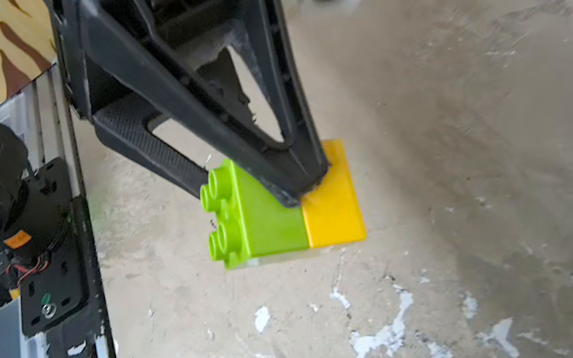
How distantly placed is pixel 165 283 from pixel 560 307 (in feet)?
0.900

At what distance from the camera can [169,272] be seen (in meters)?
0.371

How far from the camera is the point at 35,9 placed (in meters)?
0.542

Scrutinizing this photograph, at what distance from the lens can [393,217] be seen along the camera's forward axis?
34.7 centimetres

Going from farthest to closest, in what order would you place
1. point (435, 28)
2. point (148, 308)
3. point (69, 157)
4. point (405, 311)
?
point (69, 157) > point (435, 28) > point (148, 308) > point (405, 311)

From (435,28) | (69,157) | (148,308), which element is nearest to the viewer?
(148,308)

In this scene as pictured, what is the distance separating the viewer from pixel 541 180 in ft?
1.100

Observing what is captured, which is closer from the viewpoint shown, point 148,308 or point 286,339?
point 286,339

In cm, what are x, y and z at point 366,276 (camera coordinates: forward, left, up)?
(32.8, -5.3, -6.5)

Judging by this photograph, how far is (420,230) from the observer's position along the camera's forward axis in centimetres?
33.6

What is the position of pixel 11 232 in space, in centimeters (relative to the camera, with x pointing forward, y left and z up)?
(35.9, 26.0, -4.8)

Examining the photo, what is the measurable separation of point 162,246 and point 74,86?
0.834 ft

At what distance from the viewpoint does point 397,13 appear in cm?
45.5

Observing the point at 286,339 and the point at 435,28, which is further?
the point at 435,28

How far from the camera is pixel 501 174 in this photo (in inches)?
13.54

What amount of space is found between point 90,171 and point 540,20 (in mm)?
451

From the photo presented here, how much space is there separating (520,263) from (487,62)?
165 mm

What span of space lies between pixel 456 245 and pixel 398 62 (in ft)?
0.564

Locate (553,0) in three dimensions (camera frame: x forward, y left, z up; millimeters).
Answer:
(411, -215, 139)

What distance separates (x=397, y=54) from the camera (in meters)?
0.428

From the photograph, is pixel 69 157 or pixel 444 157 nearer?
pixel 444 157

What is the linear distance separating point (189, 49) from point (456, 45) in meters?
0.336

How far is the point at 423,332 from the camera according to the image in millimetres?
302
